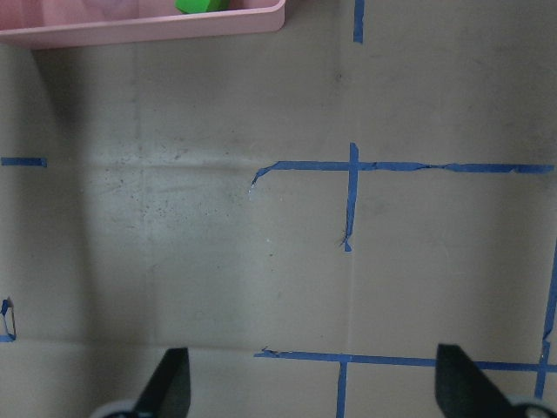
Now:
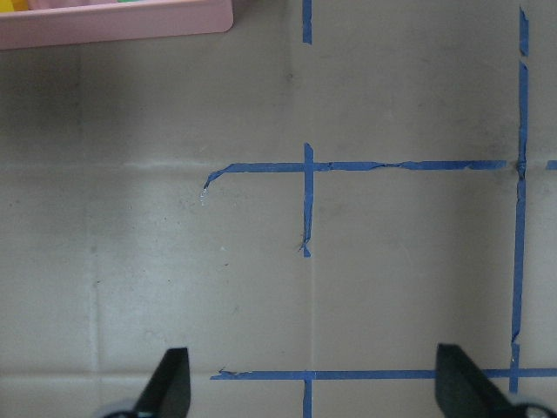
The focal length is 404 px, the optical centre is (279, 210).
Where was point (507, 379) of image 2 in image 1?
[535, 373]
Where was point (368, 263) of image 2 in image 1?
[407, 260]
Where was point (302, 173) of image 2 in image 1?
[347, 172]
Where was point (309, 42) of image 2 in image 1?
[360, 41]
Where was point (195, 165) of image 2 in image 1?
[244, 162]
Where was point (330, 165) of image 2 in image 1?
[374, 164]
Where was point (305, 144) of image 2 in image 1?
[351, 143]
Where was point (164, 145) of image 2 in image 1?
[215, 142]
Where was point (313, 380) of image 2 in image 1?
[348, 363]
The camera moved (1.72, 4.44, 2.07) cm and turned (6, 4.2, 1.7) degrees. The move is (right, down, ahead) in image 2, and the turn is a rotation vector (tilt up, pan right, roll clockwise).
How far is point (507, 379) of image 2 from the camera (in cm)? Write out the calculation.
Same point in image 1: (535, 373)
Lens distortion: small
Without the rotation = (535, 373) rotated by (-6, -4.2, -1.7) degrees = (511, 409)
Disparity in y = 409 - 379 = 30 px
Pixels from centre = 409 - 210 = 199 px
Depth = (focal length * move down - pixels from centre * move ahead) / disparity = (404 * 4.44 - 199 * 2.07) / 30 = (1793.76 - 411.93) / 30 = 1381.83 / 30 = 46.1 cm
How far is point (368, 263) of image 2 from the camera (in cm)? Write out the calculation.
Same point in image 1: (407, 260)
Lens distortion: small
Without the rotation = (407, 260) rotated by (-6, -4.2, -1.7) degrees = (379, 299)
Disparity in y = 299 - 263 = 36 px
Pixels from centre = 299 - 210 = 89 px
Depth = (focal length * move down - pixels from centre * move ahead) / disparity = (404 * 4.44 - 89 * 2.07) / 36 = (1793.76 - 184.23) / 36 = 1609.53 / 36 = 44.7 cm
